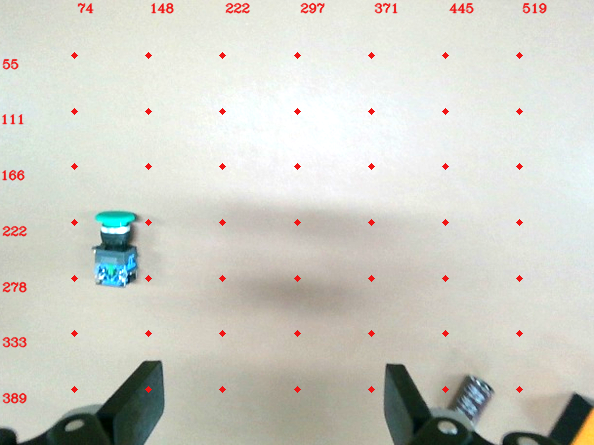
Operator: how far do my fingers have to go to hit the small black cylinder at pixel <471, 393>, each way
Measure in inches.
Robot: 8.2 inches right, 6.0 inches down and 9.9 inches forward, relative to the hand.
